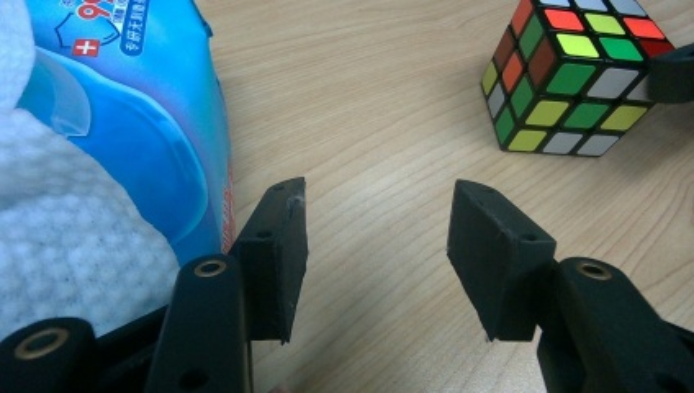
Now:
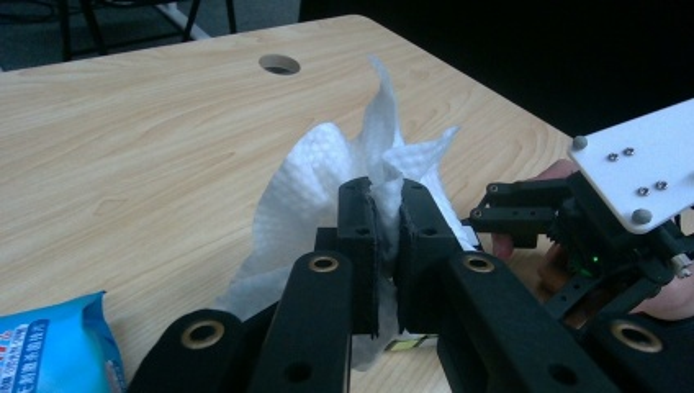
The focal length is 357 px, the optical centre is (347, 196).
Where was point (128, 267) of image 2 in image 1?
[235, 43]
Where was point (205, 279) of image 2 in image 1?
[308, 60]
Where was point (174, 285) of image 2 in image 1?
[277, 61]
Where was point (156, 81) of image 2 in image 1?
out of view
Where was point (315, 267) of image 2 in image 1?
on the gripper
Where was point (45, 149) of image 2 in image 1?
out of view
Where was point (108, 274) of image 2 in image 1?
[218, 45]
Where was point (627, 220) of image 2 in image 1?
out of view
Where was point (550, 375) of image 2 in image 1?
on the gripper
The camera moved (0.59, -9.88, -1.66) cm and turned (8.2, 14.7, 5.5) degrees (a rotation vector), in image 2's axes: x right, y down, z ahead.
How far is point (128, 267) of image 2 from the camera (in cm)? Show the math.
Match in image 1: (235, 43)
Lens distortion: small
With the camera's turn undone = (235, 43) rotated by (-8.2, -14.7, -5.5) degrees = (118, 102)
Shift in y = 102 - 267 = -165 px
Pixels from centre = 102 - 196 = -94 px
Depth = (focal length · move down - pixels from centre · move ahead) / shift = (357 · (-9.88) - (-94) · (-1.66)) / (-165) = (-3527.16 - 156.04) / (-165) = -3683.2 / (-165) = 22.3 cm
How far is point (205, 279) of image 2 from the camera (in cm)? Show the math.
Match in image 1: (308, 60)
Lens distortion: small
With the camera's turn undone = (308, 60) rotated by (-8.2, -14.7, -5.5) degrees = (203, 118)
Shift in y = 118 - 279 = -161 px
Pixels from centre = 118 - 196 = -78 px
Depth = (focal length · move down - pixels from centre · move ahead) / shift = (357 · (-9.88) - (-78) · (-1.66)) / (-161) = (-3527.16 - 129.48) / (-161) = -3656.64 / (-161) = 22.7 cm
